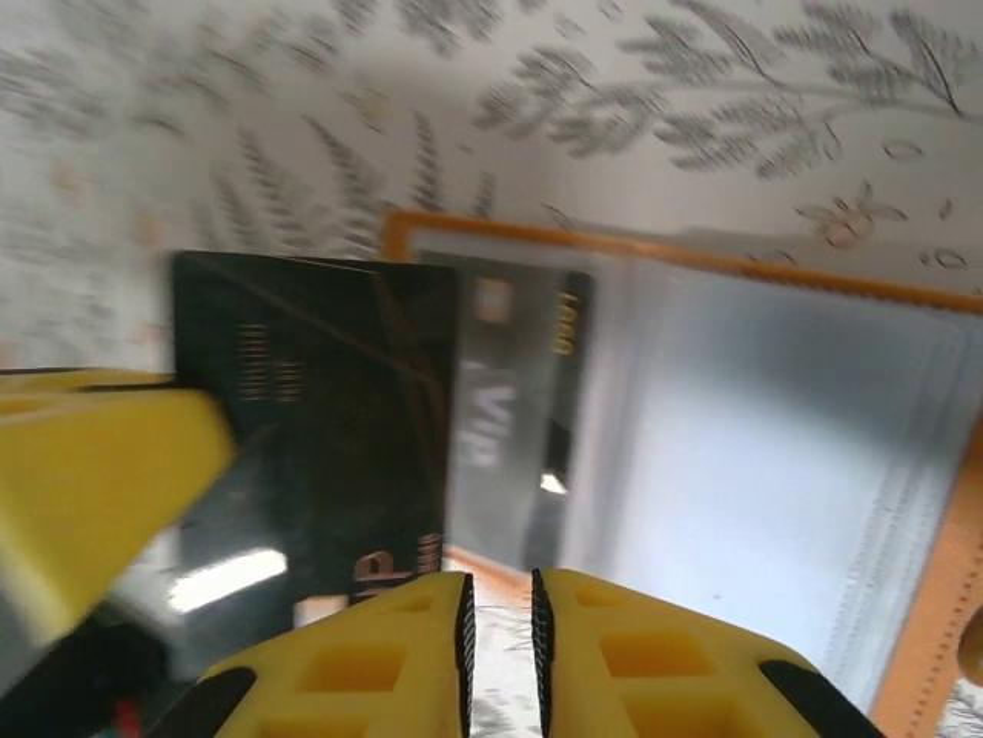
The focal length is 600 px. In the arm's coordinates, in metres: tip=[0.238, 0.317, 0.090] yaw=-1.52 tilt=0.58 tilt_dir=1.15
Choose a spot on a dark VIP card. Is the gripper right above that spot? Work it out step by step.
Dark VIP card: at (323, 357)
Where the gripper would land: (630, 471)
Offset right in the image: about -0.043 m
Offset up in the image: about 0.034 m
Image right, in the arm's axes = (cos(yaw), sin(yaw)) = (cos(-1.52), sin(-1.52)) = (0.051, -0.999)
Image up, in the arm's axes = (-sin(yaw), cos(yaw)) = (0.999, 0.051)
Move = offset right * image right + offset up * image up = -0.043 * (0.051, -0.999) + 0.034 * (0.999, 0.051) = (0.032, 0.045) m
Target = tip + move = (0.238, 0.317) + (0.032, 0.045) = (0.270, 0.362) m
Length of the move = sqrt(0.032^2 + 0.045^2) = 0.055 m
Lined up (within 0.02 m)? 0.055 >= 0.02, so no
